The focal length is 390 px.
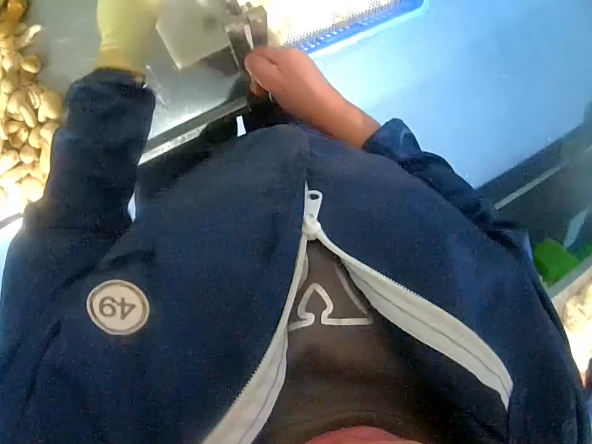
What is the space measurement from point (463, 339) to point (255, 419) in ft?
0.30

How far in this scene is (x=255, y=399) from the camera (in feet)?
0.46

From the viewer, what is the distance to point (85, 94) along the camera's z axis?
0.33 meters

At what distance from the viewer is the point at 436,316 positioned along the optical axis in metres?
0.15

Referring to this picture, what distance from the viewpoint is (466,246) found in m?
0.24

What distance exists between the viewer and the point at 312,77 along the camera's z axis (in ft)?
1.32

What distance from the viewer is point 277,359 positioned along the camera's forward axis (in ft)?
0.50

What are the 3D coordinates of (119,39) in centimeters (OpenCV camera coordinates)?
(-18.3, -19.2, 34.6)

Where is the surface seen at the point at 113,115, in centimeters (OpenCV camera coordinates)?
(-17.6, -10.3, 33.6)

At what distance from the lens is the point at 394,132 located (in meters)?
0.39

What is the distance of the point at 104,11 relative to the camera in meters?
0.35

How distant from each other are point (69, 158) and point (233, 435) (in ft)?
0.97

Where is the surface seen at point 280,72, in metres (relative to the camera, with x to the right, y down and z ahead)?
(-0.014, -0.160, 0.396)

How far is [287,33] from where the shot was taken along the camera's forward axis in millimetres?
707
